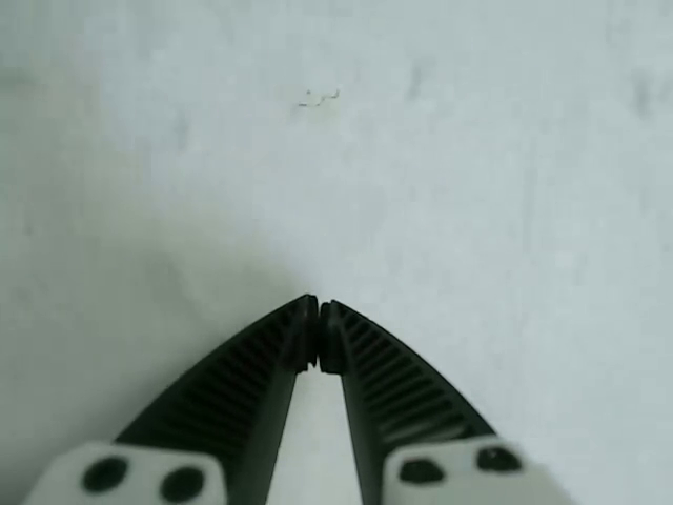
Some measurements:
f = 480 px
Input: Is the spot at pixel (578, 465) or is the spot at pixel (116, 374) the farther one from the camera?
Output: the spot at pixel (578, 465)
Input: Which one is deeper in the image, the spot at pixel (454, 445) or the spot at pixel (548, 314)?
Output: the spot at pixel (548, 314)
Input: Order the spot at pixel (369, 444) and the spot at pixel (343, 312) by distance to the camera: which is closest?
Output: the spot at pixel (369, 444)
Input: Does the spot at pixel (604, 227) sit beyond the 0.38 m mark from the camera? Yes or no?
Output: no
